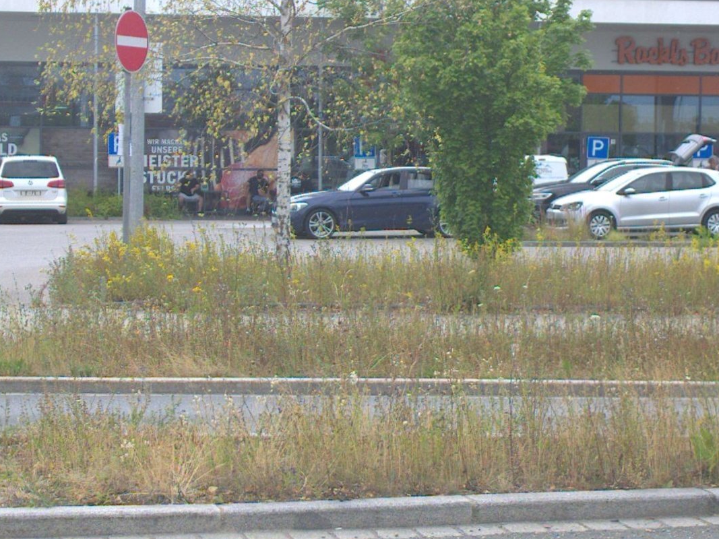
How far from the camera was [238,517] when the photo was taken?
9030 millimetres

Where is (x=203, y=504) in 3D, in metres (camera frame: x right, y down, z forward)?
(-0.63, 0.94, 9.31)

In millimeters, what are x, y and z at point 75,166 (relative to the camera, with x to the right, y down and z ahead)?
(-6955, -2514, 56361)

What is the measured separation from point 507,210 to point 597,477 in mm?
19620

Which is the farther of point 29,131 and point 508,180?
point 29,131

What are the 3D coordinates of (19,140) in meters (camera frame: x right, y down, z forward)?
(-10.08, -3.80, 68.23)

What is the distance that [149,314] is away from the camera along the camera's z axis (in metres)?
17.5

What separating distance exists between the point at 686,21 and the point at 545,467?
58.3m

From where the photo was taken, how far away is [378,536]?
915 cm

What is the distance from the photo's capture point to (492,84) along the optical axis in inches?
1122

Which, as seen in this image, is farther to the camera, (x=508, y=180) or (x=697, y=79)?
(x=697, y=79)

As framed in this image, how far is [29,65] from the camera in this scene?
68.1m

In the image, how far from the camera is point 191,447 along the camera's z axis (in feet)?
34.0

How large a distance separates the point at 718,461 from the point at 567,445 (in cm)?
66

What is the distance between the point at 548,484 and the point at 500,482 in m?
0.20

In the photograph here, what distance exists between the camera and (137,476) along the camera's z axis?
383 inches

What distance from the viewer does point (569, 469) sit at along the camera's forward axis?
10092 millimetres

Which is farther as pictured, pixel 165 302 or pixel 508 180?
pixel 508 180

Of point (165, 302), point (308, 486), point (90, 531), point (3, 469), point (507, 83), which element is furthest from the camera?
point (507, 83)

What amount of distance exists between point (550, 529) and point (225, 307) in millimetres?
8565

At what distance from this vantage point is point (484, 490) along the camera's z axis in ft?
31.8

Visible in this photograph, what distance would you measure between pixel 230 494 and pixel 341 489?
0.48 m

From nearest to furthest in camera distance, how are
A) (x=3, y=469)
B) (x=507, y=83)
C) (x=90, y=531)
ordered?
1. (x=90, y=531)
2. (x=3, y=469)
3. (x=507, y=83)
